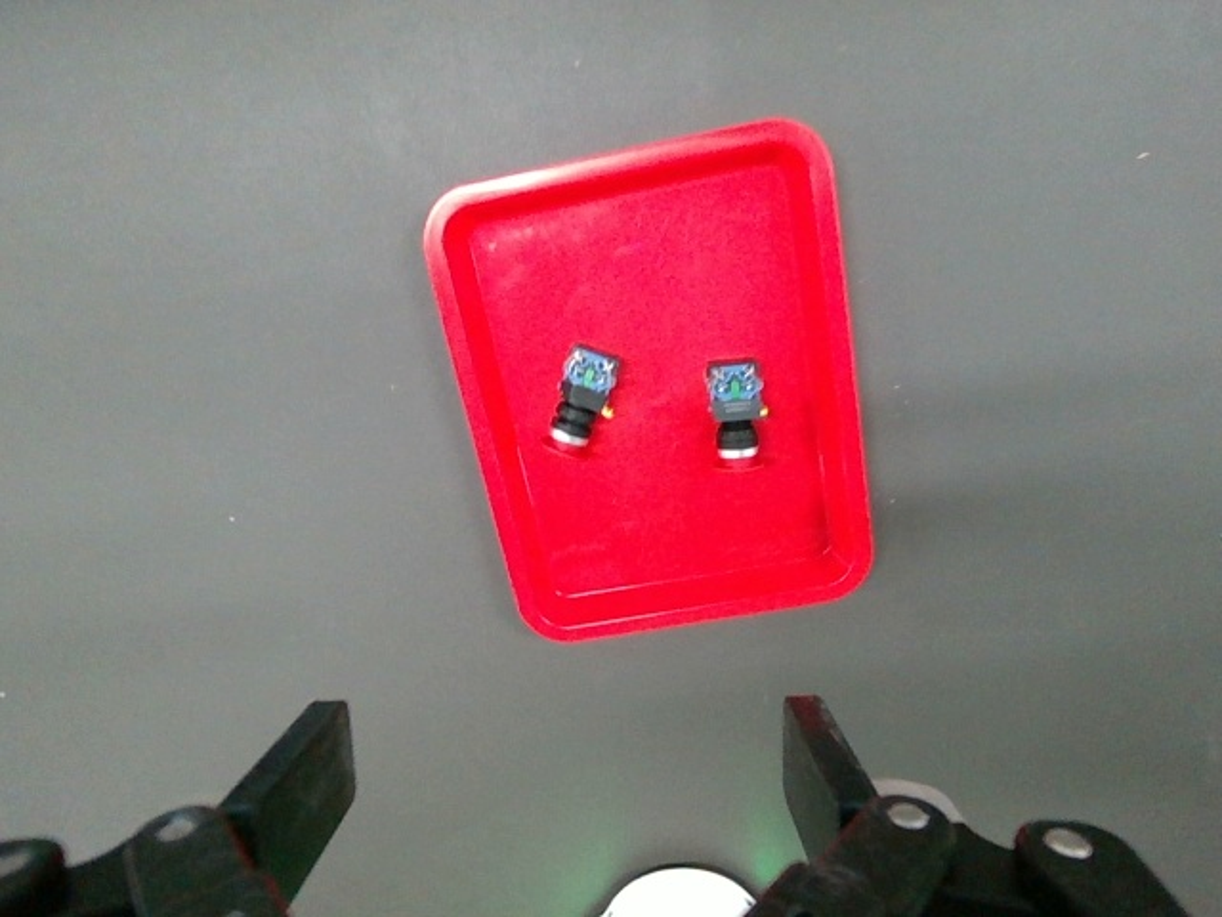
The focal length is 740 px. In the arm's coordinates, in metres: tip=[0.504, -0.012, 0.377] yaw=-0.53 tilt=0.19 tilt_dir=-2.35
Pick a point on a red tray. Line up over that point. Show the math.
Red tray: pixel (499, 478)
Where the gripper would land: (627, 408)
Gap right in the image ≈ -0.092 m
Gap up in the image ≈ -0.045 m
Image right, in the arm's axes = (cos(yaw), sin(yaw)) = (cos(-0.53), sin(-0.53)) = (0.863, -0.506)
Image up, in the arm's axes = (-sin(yaw), cos(yaw)) = (0.506, 0.863)
Move = gap right × image right + gap up × image up = -0.092 × (0.863, -0.506) + (-0.045) × (0.506, 0.863) = (-0.102, 0.008) m
Target = tip + move = (0.504, -0.012) + (-0.102, 0.008) = (0.402, -0.004) m
Distance to move = √((-0.102)² + 0.008²) = 0.102 m
Already lined up (within 0.02 m)? 0.102 ≥ 0.02, so no
